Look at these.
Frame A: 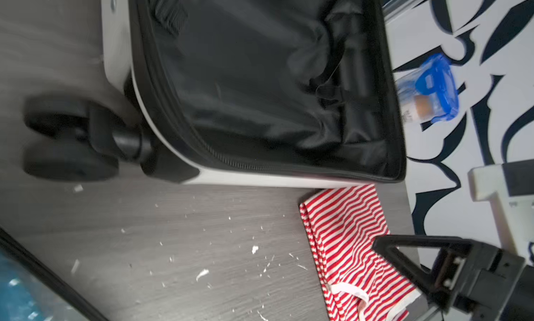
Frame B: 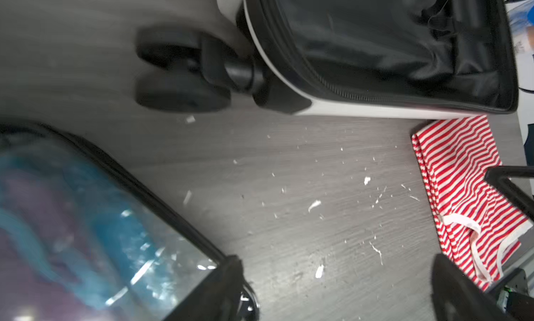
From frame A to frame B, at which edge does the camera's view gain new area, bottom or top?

bottom

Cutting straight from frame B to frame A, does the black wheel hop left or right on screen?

left

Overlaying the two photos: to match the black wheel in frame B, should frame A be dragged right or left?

right

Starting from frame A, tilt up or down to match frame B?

down

